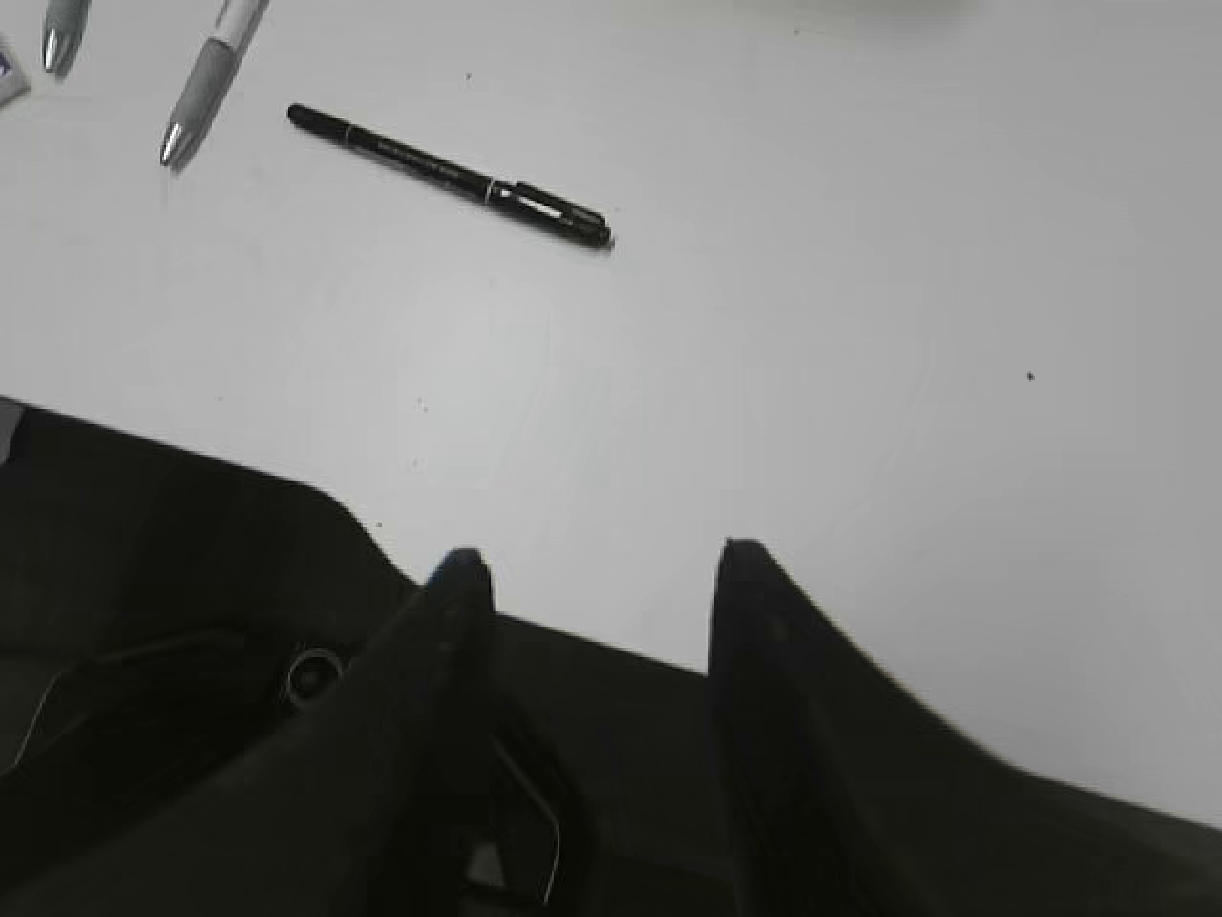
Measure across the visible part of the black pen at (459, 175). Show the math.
Actual size ≈ 13.9 cm
Endpoints: (289, 108), (612, 237)
Size in pixels = √((612 − 289)² + (237 − 108)²) = 348 px
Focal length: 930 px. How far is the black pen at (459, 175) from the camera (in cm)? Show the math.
Distance = focal length × actual size / size in pixels = 930 × 13.9 / 348 = 37.1 cm
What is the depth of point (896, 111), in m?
0.366
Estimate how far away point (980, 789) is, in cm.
6.9
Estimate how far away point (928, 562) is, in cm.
32.5
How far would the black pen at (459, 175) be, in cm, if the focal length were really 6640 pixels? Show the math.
Distance = focal length × actual size / size in pixels = 6640 × 13.9 / 348 = 265.2 cm
